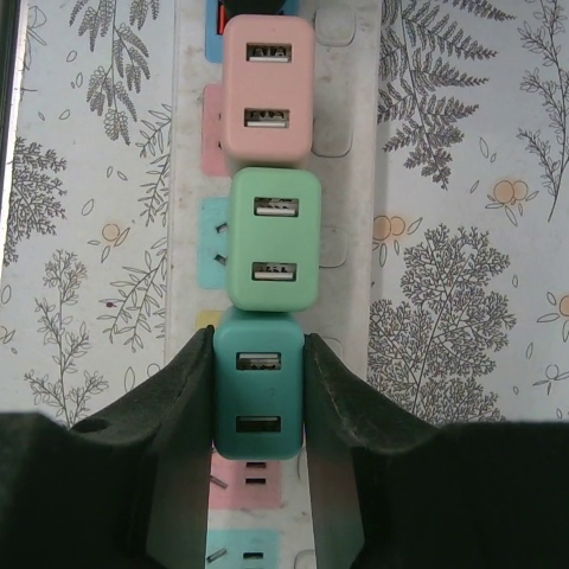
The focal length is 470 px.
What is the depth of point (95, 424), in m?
0.075
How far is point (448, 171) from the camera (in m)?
0.209
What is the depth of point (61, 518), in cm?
3.9
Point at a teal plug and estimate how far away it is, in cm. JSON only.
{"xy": [260, 391], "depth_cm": 12.9}
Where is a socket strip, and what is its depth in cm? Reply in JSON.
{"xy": [353, 178], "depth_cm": 17.6}
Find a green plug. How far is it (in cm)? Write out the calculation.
Pixel: (275, 237)
Endpoints: (271, 310), (275, 168)
Size in the image = sqrt((275 - 271)**2 + (310 - 168)**2) = 142 px
True size ~ 3.9 cm
Depth = focal length * true size / size in the image = 470 * 3.9 / 142 = 12.9 cm
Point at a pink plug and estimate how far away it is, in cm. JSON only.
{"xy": [268, 89], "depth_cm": 12.7}
